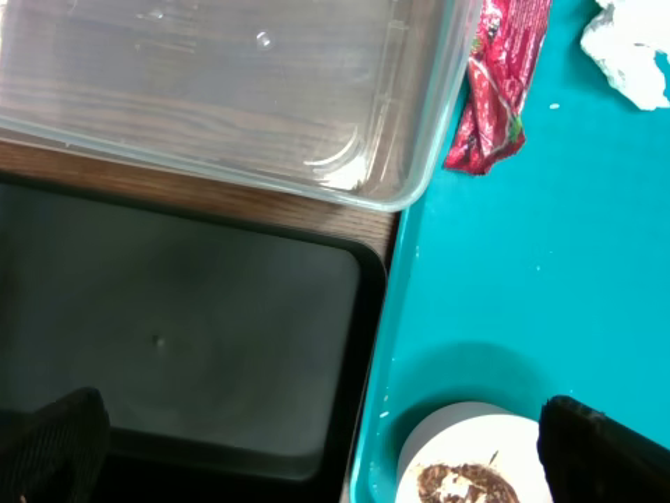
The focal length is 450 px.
the surface at (134, 125) observed depth - 28.6 cm
straight-line distance the surface at (134, 125) to the surface at (14, 239) - 10.9 cm
the surface at (25, 408) z distance from camera - 30.0 cm
est. distance the surface at (286, 141) to the surface at (494, 415) - 22.3 cm
